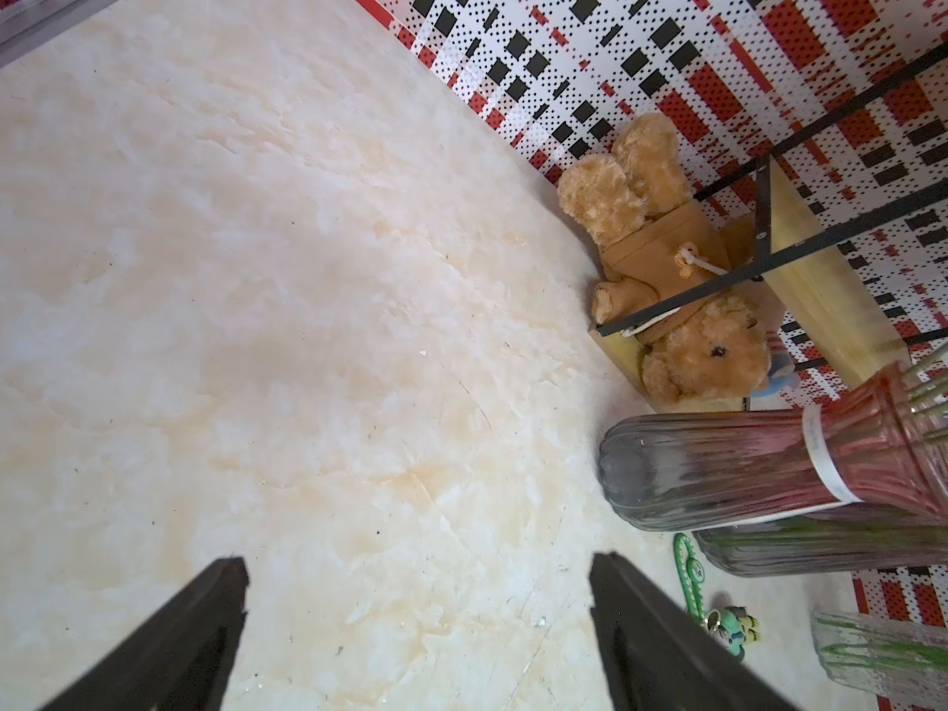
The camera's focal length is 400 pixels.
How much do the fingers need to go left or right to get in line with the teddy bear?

0.221 metres right.

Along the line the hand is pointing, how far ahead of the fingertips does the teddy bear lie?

Around 0.384 metres.

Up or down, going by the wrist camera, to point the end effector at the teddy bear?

Up.

